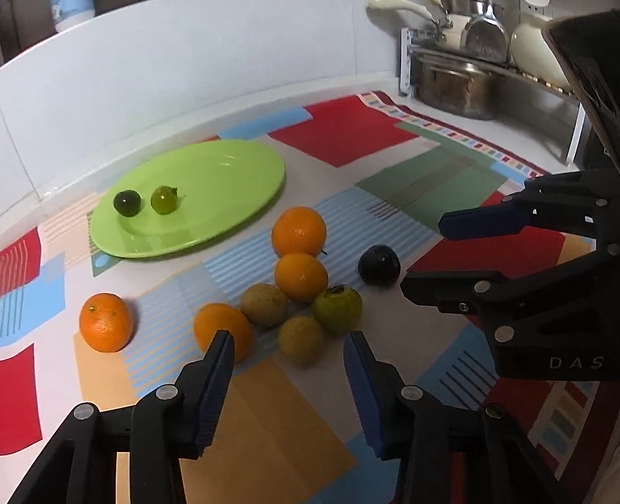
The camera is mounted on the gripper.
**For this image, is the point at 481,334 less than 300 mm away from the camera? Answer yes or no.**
yes

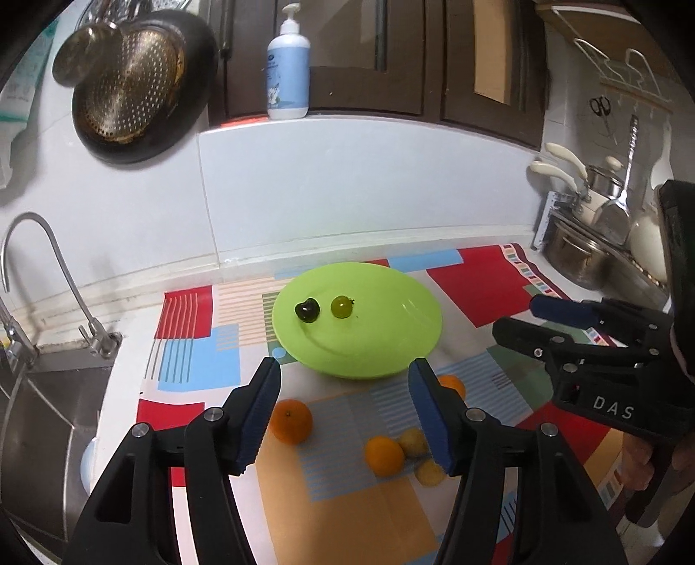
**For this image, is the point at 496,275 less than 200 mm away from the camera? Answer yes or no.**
no

